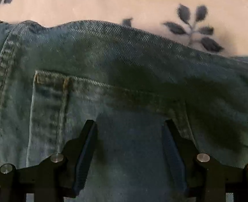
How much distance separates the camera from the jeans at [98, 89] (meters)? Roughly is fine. about 0.13 meters
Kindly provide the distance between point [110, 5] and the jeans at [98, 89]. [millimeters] about 87 millimeters
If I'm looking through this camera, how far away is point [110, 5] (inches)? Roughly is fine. about 6 inches
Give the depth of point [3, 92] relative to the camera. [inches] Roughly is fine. about 5 inches
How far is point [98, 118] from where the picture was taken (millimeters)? about 127 millimeters
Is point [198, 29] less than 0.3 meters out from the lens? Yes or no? yes
